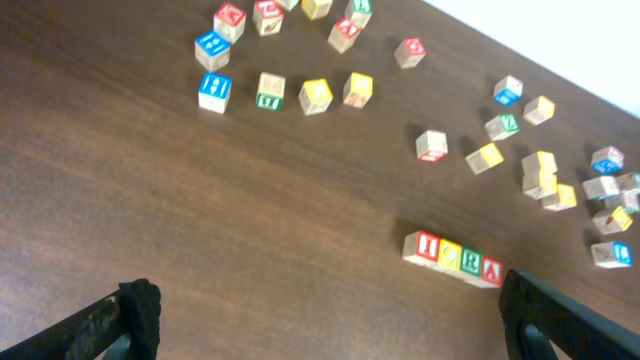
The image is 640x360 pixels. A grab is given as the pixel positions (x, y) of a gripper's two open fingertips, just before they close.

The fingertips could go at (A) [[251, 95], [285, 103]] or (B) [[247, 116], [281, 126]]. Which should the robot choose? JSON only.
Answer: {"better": "A", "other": "misses"}

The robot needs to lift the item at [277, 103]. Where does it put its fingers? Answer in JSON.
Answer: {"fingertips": [[248, 91], [288, 101]]}

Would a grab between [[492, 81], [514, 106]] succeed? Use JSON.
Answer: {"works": true}

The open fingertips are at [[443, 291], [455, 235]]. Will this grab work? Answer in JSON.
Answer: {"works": true}

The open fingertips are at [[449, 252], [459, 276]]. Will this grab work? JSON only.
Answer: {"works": false, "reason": "too_narrow"}

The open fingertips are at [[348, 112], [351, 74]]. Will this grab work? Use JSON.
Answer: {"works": true}

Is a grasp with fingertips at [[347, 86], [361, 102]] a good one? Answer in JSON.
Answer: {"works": false, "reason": "too_narrow"}

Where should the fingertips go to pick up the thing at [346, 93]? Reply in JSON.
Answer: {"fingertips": [[341, 81], [367, 108]]}

